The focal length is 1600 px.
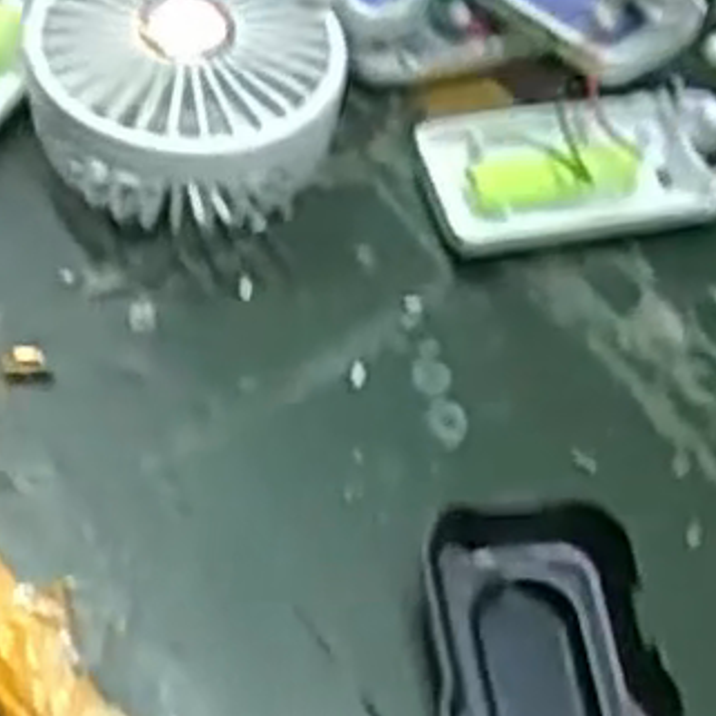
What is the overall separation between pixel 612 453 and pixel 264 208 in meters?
0.119

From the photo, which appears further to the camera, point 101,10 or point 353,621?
point 101,10

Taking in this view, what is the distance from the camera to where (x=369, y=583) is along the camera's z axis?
1.301 ft

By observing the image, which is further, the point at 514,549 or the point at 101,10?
the point at 101,10

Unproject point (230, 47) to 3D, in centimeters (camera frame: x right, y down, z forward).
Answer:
(-3.5, -8.4, 44.1)

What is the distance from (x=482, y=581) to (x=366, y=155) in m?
0.147

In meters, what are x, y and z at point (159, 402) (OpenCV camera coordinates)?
(-0.053, 0.012, 0.426)

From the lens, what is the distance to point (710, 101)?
1.581 ft

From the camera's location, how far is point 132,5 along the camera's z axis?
17.50 inches

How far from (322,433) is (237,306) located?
4.7 cm

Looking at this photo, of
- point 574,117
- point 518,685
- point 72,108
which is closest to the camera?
point 518,685

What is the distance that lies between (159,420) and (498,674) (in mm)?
111

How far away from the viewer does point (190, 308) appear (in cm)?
44.6

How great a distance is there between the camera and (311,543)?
40.3 cm

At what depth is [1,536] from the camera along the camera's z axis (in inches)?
15.69

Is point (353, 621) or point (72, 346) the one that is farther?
point (72, 346)

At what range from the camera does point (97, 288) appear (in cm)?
44.5

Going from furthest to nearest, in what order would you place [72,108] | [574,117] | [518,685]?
[574,117] > [72,108] > [518,685]

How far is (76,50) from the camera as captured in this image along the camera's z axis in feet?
1.435

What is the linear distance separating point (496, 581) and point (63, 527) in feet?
0.360

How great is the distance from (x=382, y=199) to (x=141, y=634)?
154 mm

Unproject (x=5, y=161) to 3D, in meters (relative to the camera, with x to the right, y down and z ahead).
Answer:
(-0.103, -0.058, 0.467)

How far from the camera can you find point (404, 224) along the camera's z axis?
466mm
